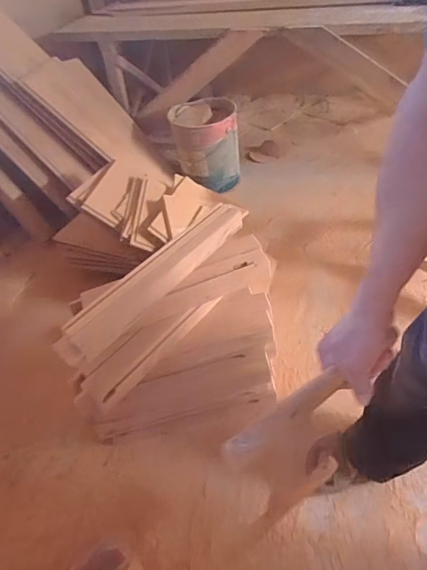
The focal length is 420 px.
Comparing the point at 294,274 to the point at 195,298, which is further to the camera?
the point at 294,274

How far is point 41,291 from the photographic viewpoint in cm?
158.9

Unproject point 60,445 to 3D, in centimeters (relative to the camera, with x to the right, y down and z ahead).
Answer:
(-39.3, 40.2, 123.0)

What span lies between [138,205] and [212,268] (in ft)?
1.82

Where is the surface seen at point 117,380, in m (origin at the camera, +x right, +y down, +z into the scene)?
(-0.189, 0.182, 0.918)

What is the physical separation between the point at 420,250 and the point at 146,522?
34.90 inches

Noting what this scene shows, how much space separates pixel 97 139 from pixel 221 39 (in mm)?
620

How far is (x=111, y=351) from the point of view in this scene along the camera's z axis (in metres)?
0.94

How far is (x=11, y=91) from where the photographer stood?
58.10 inches

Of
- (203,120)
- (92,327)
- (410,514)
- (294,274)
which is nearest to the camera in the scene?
(92,327)

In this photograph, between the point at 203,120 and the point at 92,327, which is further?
the point at 203,120

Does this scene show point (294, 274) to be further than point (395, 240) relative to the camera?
Yes

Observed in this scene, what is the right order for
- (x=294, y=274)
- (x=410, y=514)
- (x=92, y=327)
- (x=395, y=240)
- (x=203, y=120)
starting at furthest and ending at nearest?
(x=203, y=120) → (x=294, y=274) → (x=410, y=514) → (x=92, y=327) → (x=395, y=240)

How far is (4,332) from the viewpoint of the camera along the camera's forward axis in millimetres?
1472

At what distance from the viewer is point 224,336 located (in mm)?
999

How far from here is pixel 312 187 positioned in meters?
1.85

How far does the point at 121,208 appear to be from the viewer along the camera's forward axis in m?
1.40

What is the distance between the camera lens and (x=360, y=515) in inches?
38.50

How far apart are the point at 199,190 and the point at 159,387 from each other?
28.34 inches

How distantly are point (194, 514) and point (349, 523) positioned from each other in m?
0.34

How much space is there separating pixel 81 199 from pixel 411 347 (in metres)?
1.08

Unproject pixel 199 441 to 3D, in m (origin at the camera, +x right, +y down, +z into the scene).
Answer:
(-0.027, 0.371, 1.127)

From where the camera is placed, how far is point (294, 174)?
194.7cm
